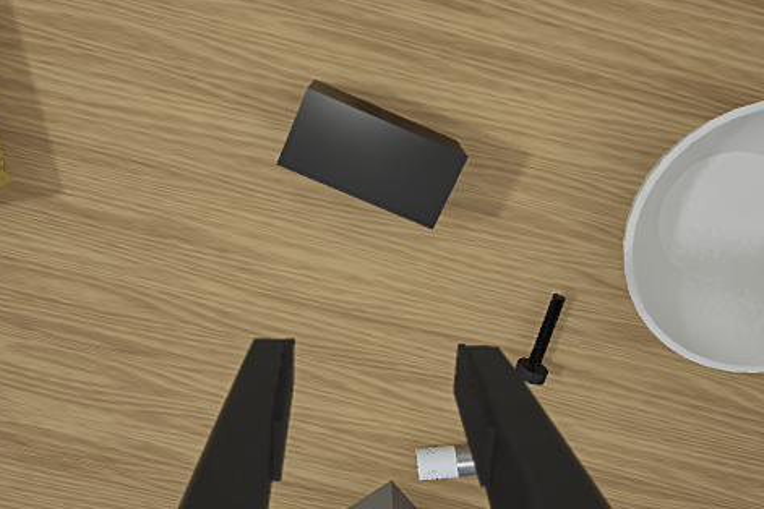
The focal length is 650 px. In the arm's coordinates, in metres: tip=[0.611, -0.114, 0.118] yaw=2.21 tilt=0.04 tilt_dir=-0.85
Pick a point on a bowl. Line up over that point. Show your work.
Bowl: pixel (704, 243)
Where the gripper would land: (371, 195)
Offset right in the picture ≈ 0.147 m
Offset up in the picture ≈ -0.015 m
Picture right, in the arm's axes = (cos(yaw), sin(yaw)) = (cos(2.21), sin(2.21)) = (-0.597, 0.803)
Picture up, in the arm's axes = (-sin(yaw), cos(yaw)) = (-0.803, -0.597)
Move = offset right * picture right + offset up * picture up = 0.147 * (-0.597, 0.803) + (-0.015) * (-0.803, -0.597) = (-0.076, 0.127) m
Target = tip + move = (0.611, -0.114) + (-0.076, 0.127) = (0.535, 0.013) m
Distance to move = sqrt((-0.076)^2 + 0.127^2) = 0.148 m
Already lined up (within 0.02 m)? 0.148 >= 0.02, so no
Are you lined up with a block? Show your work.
Block: pixel (372, 154)
Where the gripper would land: (371, 195)
Offset right in the picture ≈ -0.001 m
Offset up in the picture ≈ 0.026 m
Picture right, in the arm's axes = (cos(yaw), sin(yaw)) = (cos(2.21), sin(2.21)) = (-0.597, 0.803)
Picture up, in the arm's axes = (-sin(yaw), cos(yaw)) = (-0.803, -0.597)
Move = offset right * picture right + offset up * picture up = -0.001 * (-0.597, 0.803) + 0.026 * (-0.803, -0.597) = (-0.020, -0.016) m
Target = tip + move = (0.611, -0.114) + (-0.020, -0.016) = (0.591, -0.130) m
Distance to move = sqrt((-0.020)^2 + (-0.016)^2) = 0.026 m
Lined up (within 0.02 m)? 0.026 >= 0.02, so no
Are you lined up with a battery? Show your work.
Battery: pixel (445, 462)
Where the gripper would land: (371, 195)
Offset right in the picture ≈ 0.040 m
Offset up in the picture ≈ -0.127 m
Picture right, in the arm's axes = (cos(yaw), sin(yaw)) = (cos(2.21), sin(2.21)) = (-0.597, 0.803)
Picture up, in the arm's axes = (-sin(yaw), cos(yaw)) = (-0.803, -0.597)
Move = offset right * picture right + offset up * picture up = 0.040 * (-0.597, 0.803) + (-0.127) * (-0.803, -0.597) = (0.078, 0.108) m
Target = tip + move = (0.611, -0.114) + (0.078, 0.108) = (0.689, -0.006) m
Distance to move = sqrt(0.078^2 + 0.108^2) = 0.133 m
Lined up (within 0.02 m)? 0.133 >= 0.02, so no
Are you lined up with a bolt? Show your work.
Bolt: pixel (539, 349)
Where the gripper would land: (371, 195)
Offset right in the picture ≈ 0.079 m
Offset up in the picture ≈ -0.068 m
Picture right, in the arm's axes = (cos(yaw), sin(yaw)) = (cos(2.21), sin(2.21)) = (-0.597, 0.803)
Picture up, in the arm's axes = (-sin(yaw), cos(yaw)) = (-0.803, -0.597)
Move = offset right * picture right + offset up * picture up = 0.079 * (-0.597, 0.803) + (-0.068) * (-0.803, -0.597) = (0.007, 0.104) m
Target = tip + move = (0.611, -0.114) + (0.007, 0.104) = (0.618, -0.010) m
Distance to move = sqrt(0.007^2 + 0.104^2) = 0.104 m
Lined up (within 0.02 m)? 0.104 >= 0.02, so no
